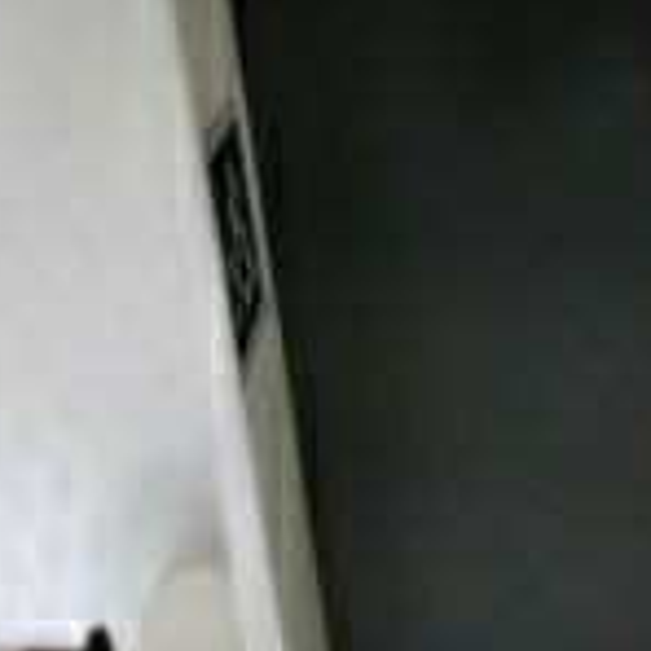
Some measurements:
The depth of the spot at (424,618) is 154 millimeters.
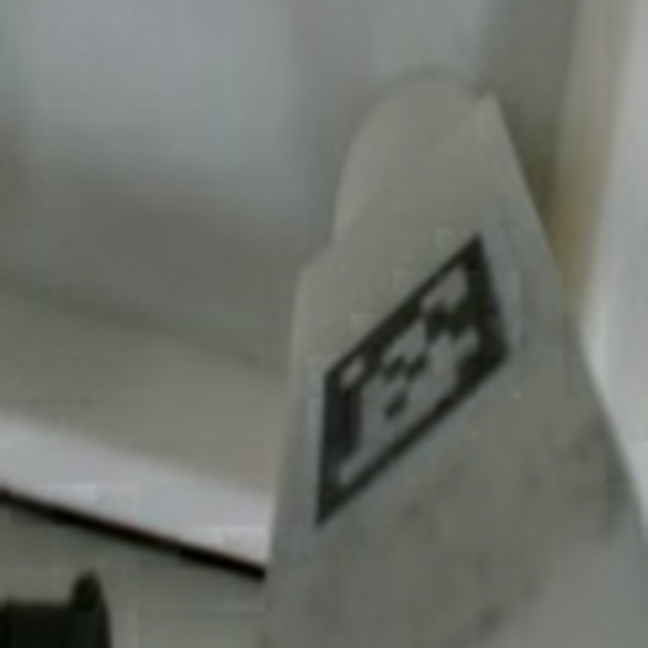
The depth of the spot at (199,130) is 143 millimeters.
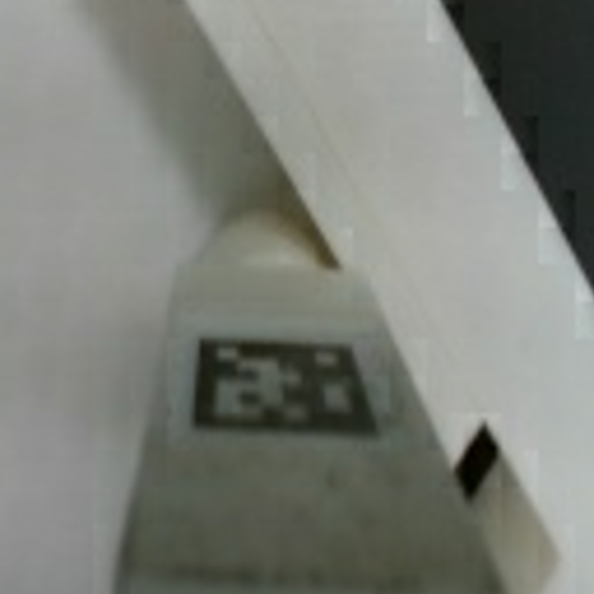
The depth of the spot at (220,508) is 67 millimeters.
